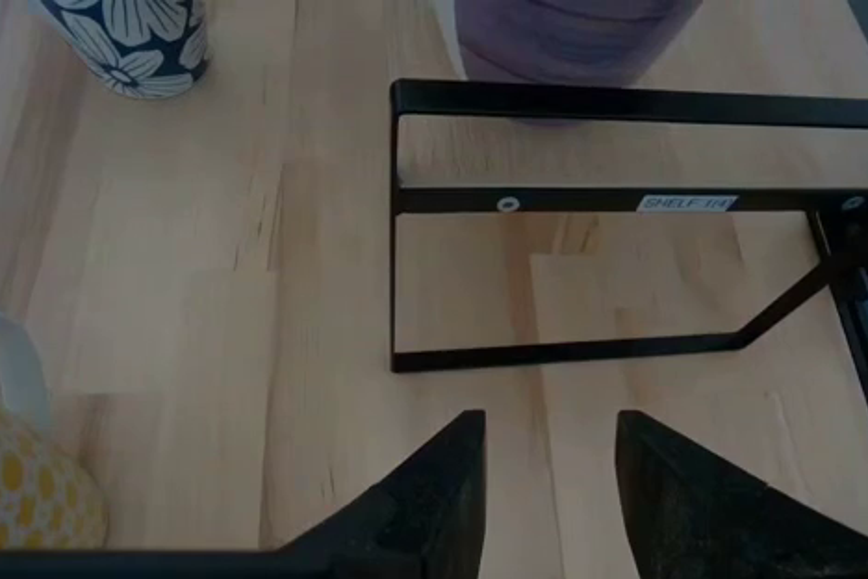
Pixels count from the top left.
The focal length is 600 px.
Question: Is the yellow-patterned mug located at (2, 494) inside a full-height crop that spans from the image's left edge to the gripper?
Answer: yes

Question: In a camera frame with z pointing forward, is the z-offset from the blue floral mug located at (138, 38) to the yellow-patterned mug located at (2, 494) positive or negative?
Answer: negative

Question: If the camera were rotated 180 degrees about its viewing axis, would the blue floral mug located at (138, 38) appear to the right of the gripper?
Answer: yes

